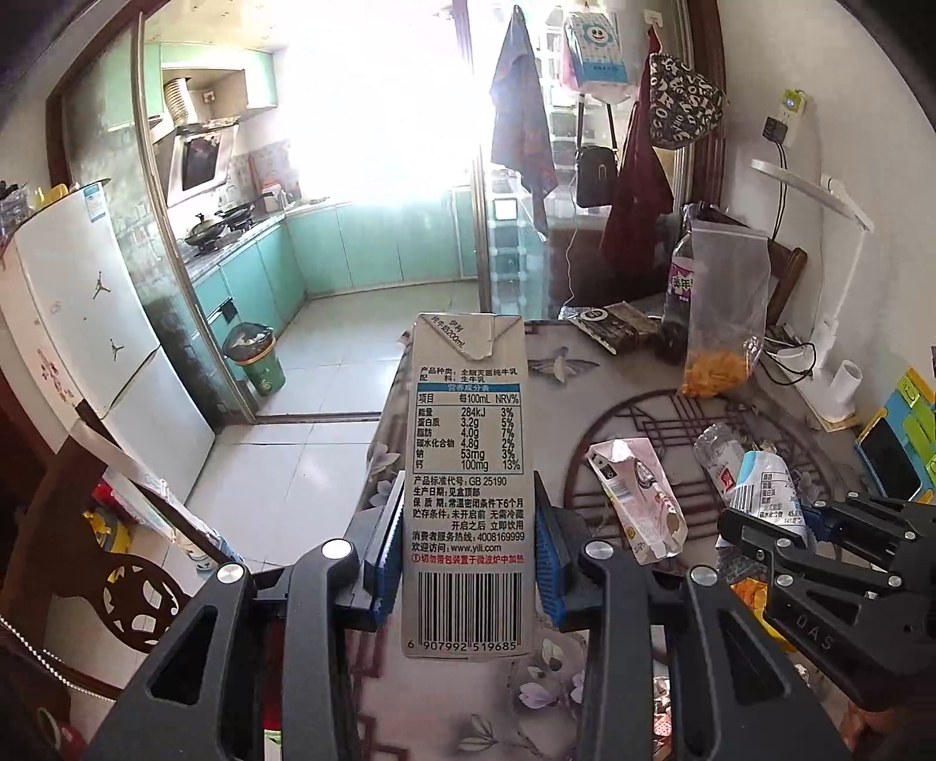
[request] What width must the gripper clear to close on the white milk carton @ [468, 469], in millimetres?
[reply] roughly 36 millimetres
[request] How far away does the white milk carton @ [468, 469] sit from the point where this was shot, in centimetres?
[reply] roughly 10.0 centimetres
